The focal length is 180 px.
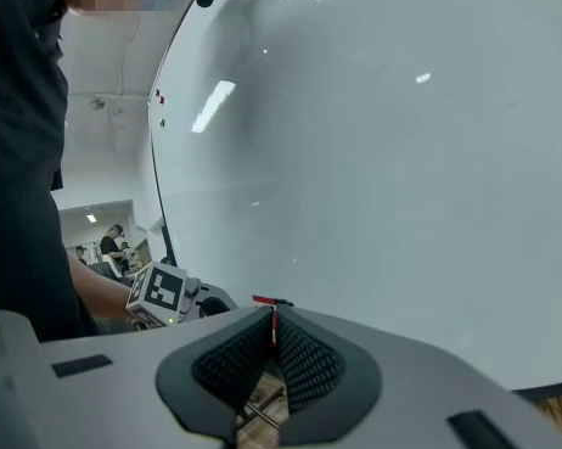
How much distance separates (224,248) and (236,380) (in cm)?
28.6

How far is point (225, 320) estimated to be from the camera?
80mm

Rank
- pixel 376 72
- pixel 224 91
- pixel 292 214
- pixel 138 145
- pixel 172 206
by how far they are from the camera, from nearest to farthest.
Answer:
1. pixel 376 72
2. pixel 292 214
3. pixel 224 91
4. pixel 172 206
5. pixel 138 145

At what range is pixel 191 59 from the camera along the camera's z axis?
1.023 ft

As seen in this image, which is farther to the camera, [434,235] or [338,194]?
[338,194]

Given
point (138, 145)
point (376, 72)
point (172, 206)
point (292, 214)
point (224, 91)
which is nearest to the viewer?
point (376, 72)

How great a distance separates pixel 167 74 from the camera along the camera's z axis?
1.415 ft

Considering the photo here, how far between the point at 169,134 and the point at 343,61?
52.2 cm

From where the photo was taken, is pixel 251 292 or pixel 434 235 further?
pixel 251 292

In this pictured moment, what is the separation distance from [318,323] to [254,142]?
0.718 feet

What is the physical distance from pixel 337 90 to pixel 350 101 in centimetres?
1.8

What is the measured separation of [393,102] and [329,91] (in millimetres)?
61

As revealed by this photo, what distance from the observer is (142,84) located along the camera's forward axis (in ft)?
5.050

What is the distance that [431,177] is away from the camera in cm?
10.9

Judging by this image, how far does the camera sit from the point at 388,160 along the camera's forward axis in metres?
0.128

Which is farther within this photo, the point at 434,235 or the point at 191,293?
the point at 191,293

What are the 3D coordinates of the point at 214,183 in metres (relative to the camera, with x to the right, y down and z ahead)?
(-0.121, -0.075, 0.319)

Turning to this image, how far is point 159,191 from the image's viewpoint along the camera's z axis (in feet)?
2.030

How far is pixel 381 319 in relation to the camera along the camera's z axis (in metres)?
0.155

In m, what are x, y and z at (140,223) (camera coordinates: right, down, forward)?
(-2.582, -0.006, 2.895)

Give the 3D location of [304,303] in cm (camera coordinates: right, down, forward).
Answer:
(3.0, 10.0, 22.2)

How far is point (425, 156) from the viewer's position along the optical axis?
4.29 inches

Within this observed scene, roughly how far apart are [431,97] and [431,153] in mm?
42
